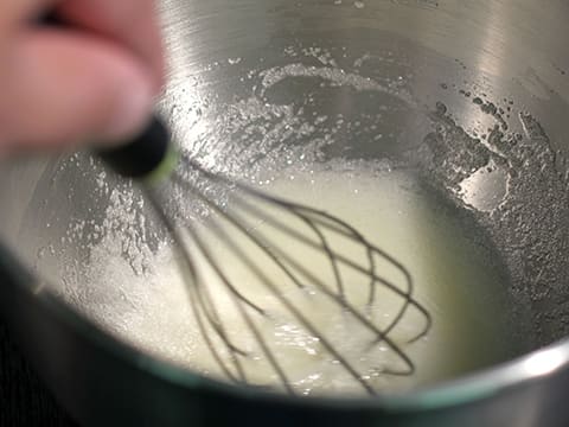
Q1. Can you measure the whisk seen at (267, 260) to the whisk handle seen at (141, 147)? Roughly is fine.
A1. My estimate is 168 mm.

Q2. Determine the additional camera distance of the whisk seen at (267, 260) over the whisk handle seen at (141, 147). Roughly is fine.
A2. Around 158 mm, I think.

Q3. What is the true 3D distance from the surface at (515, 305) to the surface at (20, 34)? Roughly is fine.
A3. I'd say 294 mm.

